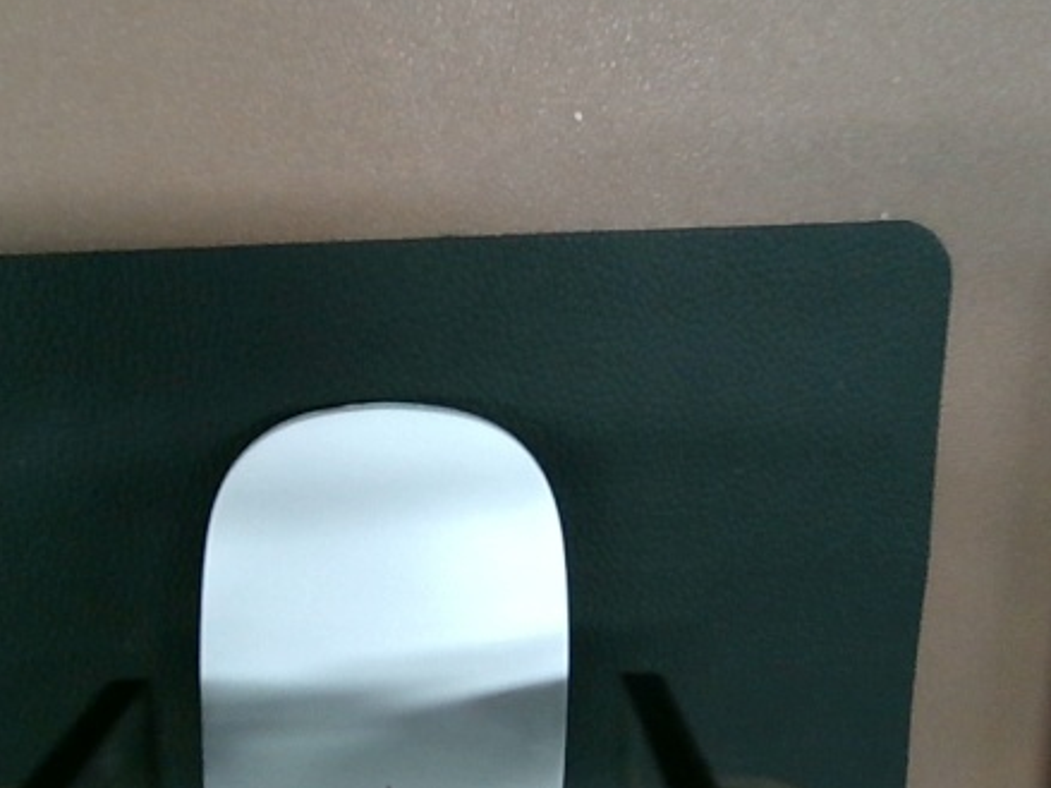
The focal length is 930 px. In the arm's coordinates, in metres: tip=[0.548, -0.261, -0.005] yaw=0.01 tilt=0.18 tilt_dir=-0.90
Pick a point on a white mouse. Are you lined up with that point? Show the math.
White mouse: pixel (389, 633)
Spot straight below the gripper: (389, 706)
Error right in the picture ≈ 0.000 m
Error up in the picture ≈ 0.020 m
Picture right, in the arm's axes = (cos(yaw), sin(yaw)) = (cos(0.01), sin(0.01)) = (1.000, 0.010)
Picture up, in the arm's axes = (-sin(yaw), cos(yaw)) = (-0.010, 1.000)
Move = error right × picture right + error up × picture up = 0.000 × (1.000, 0.010) + 0.020 × (-0.010, 1.000) = (0.000, 0.020) m
Target = tip + move = (0.548, -0.261) + (0.000, 0.020) = (0.548, -0.241) m
Length of the move = √(0.000² + 0.020²) = 0.02000 m
Lined up (within 0.02 m)? 0.02000 ≥ 0.02, so no
